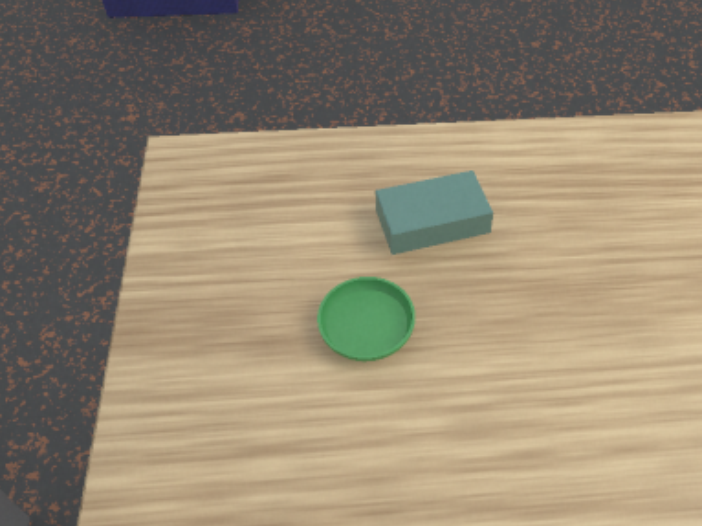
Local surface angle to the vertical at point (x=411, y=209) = 90 deg
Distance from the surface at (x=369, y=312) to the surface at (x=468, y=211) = 94 mm
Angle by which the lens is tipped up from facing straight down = 38 deg
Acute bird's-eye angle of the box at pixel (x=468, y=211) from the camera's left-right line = 14 deg
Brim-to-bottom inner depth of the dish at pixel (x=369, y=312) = 8 mm
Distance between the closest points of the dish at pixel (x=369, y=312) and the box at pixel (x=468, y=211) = 27 mm
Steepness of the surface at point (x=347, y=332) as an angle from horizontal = 0 deg
